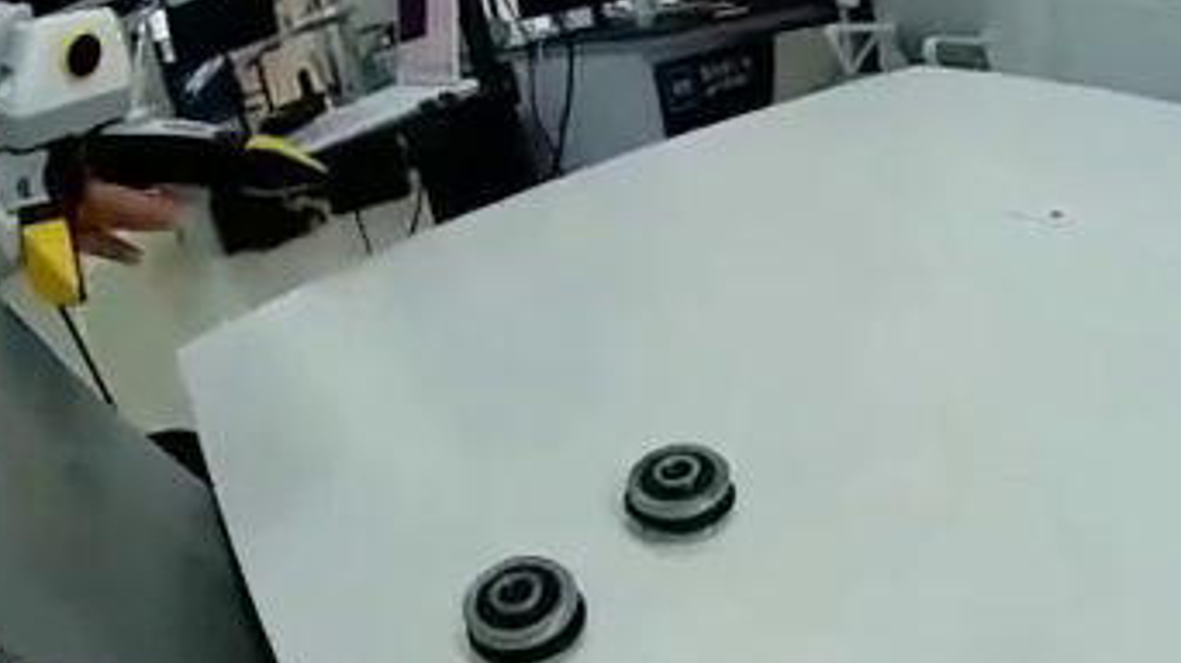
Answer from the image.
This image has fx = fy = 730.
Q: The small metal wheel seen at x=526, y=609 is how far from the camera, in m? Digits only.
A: 0.24
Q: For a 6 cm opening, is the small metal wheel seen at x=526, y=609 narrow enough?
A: yes
